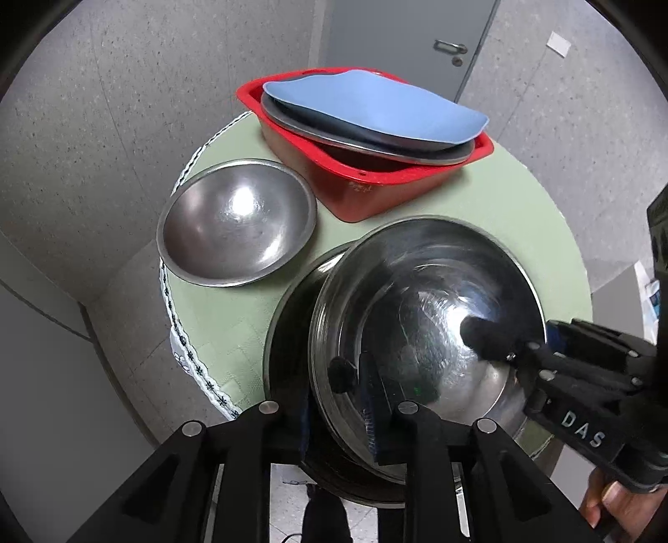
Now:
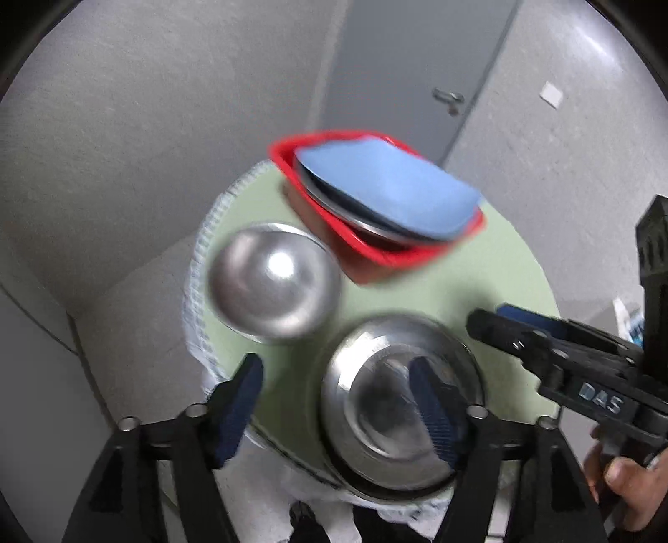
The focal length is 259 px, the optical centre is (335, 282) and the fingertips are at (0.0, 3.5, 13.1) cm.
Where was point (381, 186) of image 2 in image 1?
[364, 107]
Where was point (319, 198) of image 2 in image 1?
[287, 123]
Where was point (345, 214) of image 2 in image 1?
[317, 134]
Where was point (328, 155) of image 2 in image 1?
[301, 84]
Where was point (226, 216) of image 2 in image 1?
[195, 165]
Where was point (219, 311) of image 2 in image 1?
[171, 259]
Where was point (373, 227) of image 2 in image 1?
[352, 144]
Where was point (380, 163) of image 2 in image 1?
[364, 91]
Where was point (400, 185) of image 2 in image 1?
[388, 106]
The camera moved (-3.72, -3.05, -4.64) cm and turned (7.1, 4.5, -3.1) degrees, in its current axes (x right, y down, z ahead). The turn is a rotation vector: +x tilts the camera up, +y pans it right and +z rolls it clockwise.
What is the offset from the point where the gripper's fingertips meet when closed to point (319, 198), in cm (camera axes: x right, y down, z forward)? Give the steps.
Same point in image 1: (287, 123)
Lens distortion: too large to triangulate
Depth ≈ 22.0 cm
Right of the camera ≈ -1.4 cm
Down from the camera ≈ -7.5 cm
From the fingertips = (right, down, depth) - fingertips = (-1.4, -7.5, 22.0) - (0.0, 3.5, 13.1) = (-1.4, -11.0, 8.9) cm
Between the fingers? no
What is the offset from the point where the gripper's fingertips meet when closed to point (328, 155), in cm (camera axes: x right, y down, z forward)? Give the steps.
Same point in image 1: (301, 84)
Lens distortion: too large to triangulate
Depth ≈ 27.6 cm
Right of the camera ≈ -0.8 cm
Down from the camera ≈ -14.9 cm
From the fingertips = (right, down, depth) - fingertips = (-0.8, -14.9, 27.6) - (0.0, 3.5, 13.1) = (-0.8, -18.4, 14.5) cm
Between the fingers? no
